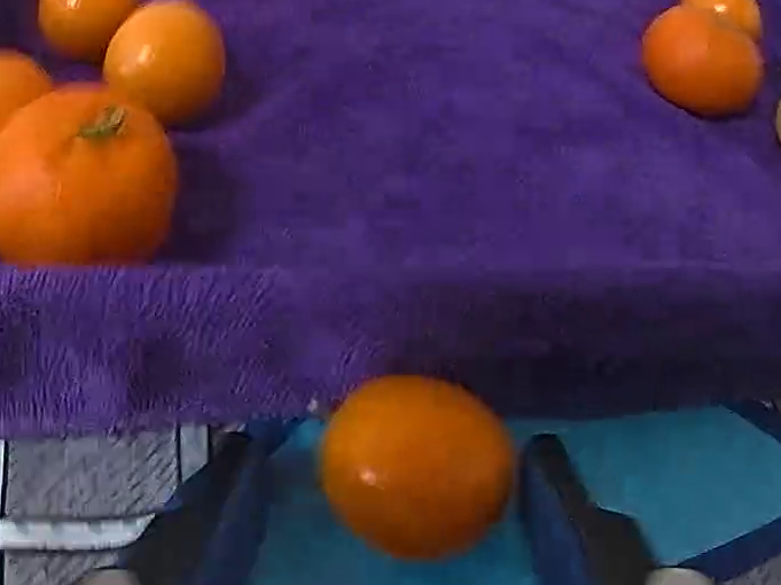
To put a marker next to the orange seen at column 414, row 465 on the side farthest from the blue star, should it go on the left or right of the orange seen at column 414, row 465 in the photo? left
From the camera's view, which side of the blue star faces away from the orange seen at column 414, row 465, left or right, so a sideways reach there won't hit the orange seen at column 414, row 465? right
